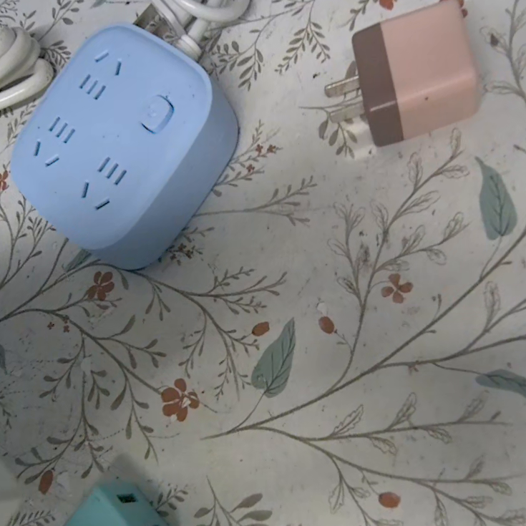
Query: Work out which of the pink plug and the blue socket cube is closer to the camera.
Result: The pink plug.
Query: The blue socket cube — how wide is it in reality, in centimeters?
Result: Approx. 10.1 cm.
